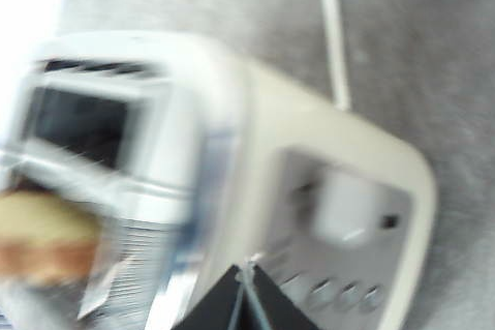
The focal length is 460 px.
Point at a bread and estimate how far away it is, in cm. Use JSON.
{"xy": [32, 237], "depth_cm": 20.9}
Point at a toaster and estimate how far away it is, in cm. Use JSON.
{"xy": [212, 165], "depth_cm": 16.4}
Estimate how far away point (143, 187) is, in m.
0.190
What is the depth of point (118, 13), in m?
0.678
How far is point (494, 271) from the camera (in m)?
0.258
